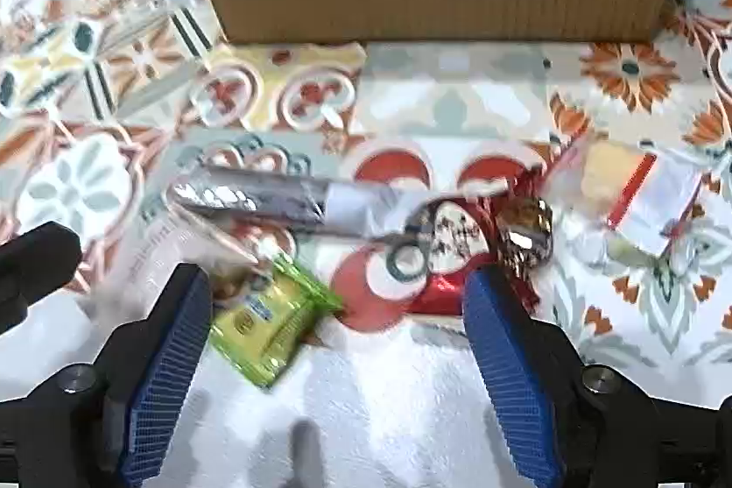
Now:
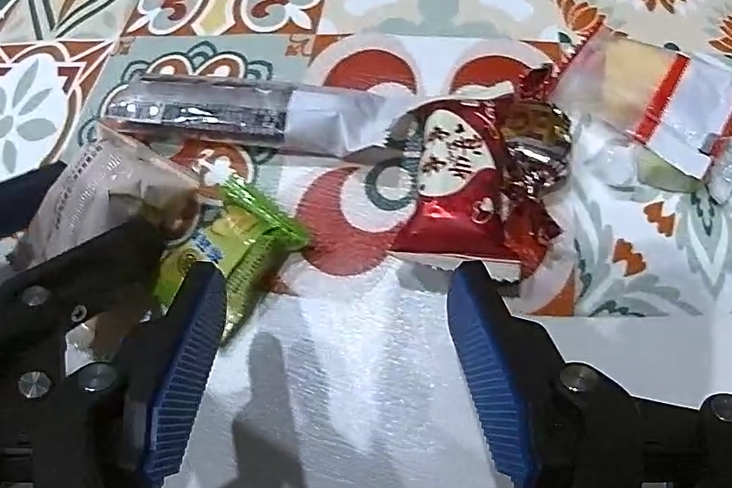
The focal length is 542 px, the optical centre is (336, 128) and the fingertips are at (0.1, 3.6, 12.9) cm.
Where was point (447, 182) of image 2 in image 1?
[452, 262]
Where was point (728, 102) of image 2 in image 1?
[688, 192]
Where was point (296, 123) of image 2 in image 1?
[332, 211]
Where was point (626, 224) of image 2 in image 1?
[597, 294]
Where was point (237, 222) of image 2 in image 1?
[284, 290]
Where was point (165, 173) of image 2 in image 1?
[227, 249]
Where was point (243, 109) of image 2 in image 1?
[289, 197]
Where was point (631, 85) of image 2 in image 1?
[606, 181]
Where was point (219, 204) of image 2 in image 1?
[268, 274]
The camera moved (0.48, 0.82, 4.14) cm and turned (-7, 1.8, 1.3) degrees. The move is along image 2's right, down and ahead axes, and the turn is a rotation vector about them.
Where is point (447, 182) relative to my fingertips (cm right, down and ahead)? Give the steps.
Match in image 1: (452, 262)
Lens distortion: too large to triangulate
Estimated depth ≈ 14.1 cm
Right of the camera = (x − centre x) × depth ÷ focal length = (447 − 336) × 14.1 ÷ 542 = 2.9 cm
Down from the camera = (y − centre y) × depth ÷ focal length = (182 − 128) × 14.1 ÷ 542 = 1.4 cm
Offset = (right, down, depth) − fingertips = (2.9, 1.4, 14.1) − (0.1, 3.6, 12.9) = (2.8, -2.2, 1.2) cm
Would closing now pinch that exact spot? no
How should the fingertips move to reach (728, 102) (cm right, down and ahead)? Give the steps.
Match in image 1: (688, 192)
Lens distortion: too large to triangulate
Estimated depth ≈ 14.0 cm
Right of the camera ≈ 12.6 cm
Down from the camera ≈ -0.8 cm
Offset = (right, down, depth) − fingertips = (12.6, -0.8, 14.0) − (0.1, 3.6, 12.9) = (12.5, -4.4, 1.1) cm
Would closing now pinch that exact spot? no
